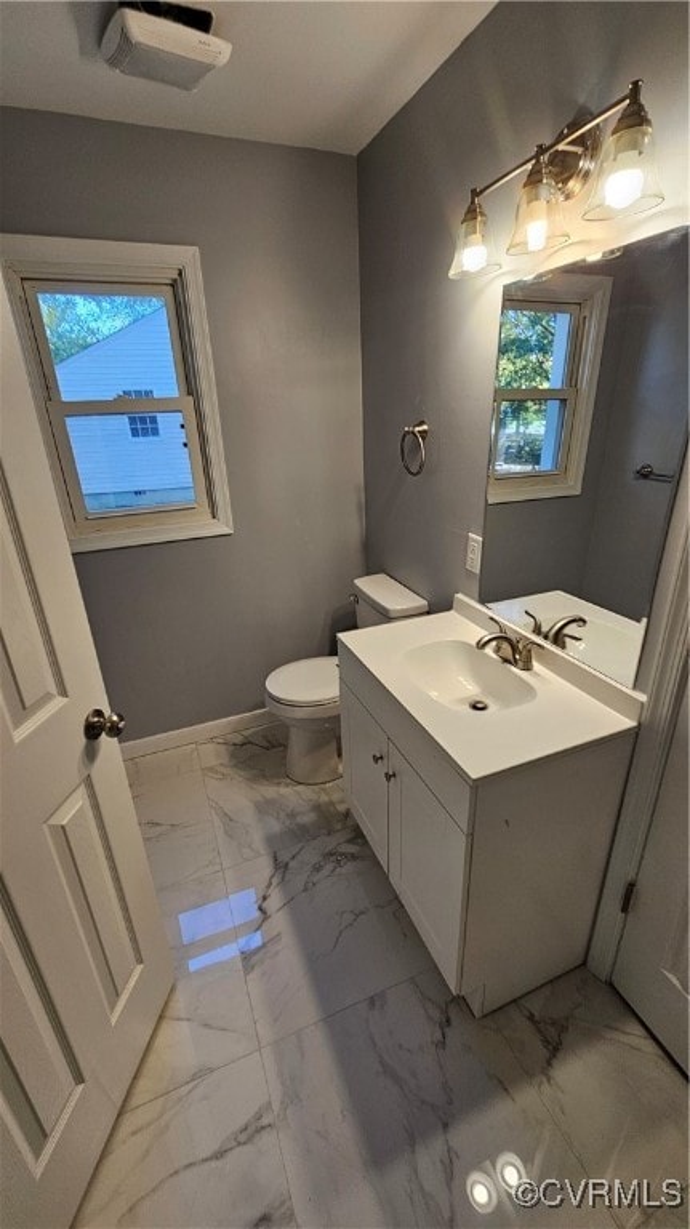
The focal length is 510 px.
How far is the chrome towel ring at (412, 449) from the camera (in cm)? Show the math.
Opposite edges: (419, 421), (412, 477)
Actual size ≈ 20.7 cm
Size in the image = √((419 - 412)² + (477 - 421)²) = 56 px
Distance = focal length · actual size / size in the image = 510 · 20.7 / 56 = 188.5 cm
